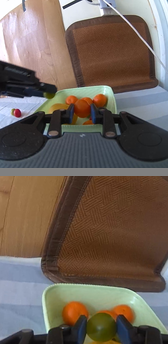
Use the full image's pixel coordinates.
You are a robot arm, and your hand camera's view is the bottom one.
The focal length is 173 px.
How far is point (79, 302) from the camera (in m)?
0.261
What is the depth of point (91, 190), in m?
0.286
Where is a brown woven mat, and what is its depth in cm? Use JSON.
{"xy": [118, 217], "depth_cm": 35.7}
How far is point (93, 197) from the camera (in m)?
0.300
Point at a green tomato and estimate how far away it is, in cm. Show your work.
Location: (101, 327)
Edges: (101, 312), (101, 342)
Span in pixels = 342 - 312 = 30 px
Physical span ≈ 2.7 cm
Distance from the camera = focal length · physical span / span in pixels = 173 · 2.7 / 30 = 15.6 cm
